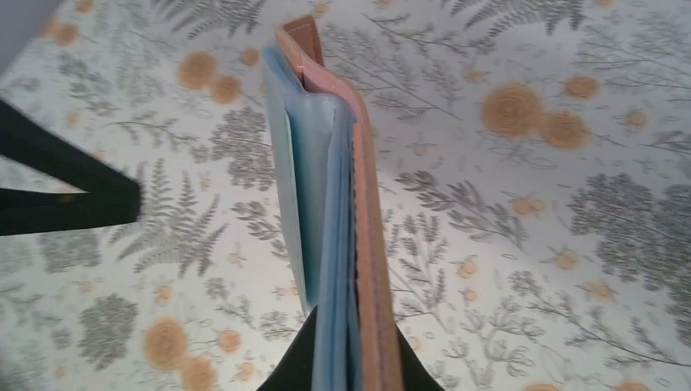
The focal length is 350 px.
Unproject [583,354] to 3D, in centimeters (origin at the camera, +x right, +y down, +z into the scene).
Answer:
(16.1, 10.6, 23.5)

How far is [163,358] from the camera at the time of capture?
0.942ft

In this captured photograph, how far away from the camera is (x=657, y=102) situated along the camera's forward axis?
10.18 inches

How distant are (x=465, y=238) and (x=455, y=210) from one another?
0.022 m

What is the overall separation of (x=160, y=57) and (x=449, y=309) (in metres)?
0.358

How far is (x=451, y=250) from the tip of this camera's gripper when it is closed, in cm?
18.5

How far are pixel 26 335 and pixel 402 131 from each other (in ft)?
1.252

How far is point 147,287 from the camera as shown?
30.3cm

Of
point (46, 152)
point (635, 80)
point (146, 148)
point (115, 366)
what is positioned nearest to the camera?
point (46, 152)

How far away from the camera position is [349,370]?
0.061 m

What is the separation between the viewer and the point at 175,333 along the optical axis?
29.0 centimetres

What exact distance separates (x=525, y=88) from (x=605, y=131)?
0.218 ft

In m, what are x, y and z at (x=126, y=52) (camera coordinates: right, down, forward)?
(-0.229, -0.152, 0.360)

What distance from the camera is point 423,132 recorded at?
0.939ft

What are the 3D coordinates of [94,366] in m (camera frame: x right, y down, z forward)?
(-0.216, 0.144, 0.296)

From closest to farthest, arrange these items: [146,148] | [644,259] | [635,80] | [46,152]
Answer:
[46,152]
[644,259]
[635,80]
[146,148]

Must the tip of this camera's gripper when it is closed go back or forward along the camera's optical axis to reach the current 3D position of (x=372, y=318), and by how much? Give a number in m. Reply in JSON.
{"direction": "back", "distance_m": 0.031}

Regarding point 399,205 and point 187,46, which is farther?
point 187,46

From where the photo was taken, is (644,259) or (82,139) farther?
(82,139)

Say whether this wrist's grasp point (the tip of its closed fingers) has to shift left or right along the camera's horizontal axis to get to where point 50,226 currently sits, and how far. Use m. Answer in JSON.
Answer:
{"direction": "left", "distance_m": 0.108}

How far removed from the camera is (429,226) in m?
0.270

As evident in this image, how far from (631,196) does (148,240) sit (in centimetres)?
39.0

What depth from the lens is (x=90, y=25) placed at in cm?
37.7

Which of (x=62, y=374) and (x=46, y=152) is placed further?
(x=62, y=374)

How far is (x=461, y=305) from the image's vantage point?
0.836 feet

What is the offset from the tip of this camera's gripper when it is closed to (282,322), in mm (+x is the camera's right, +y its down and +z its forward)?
(-53, 64, 180)

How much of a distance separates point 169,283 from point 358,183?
281 millimetres
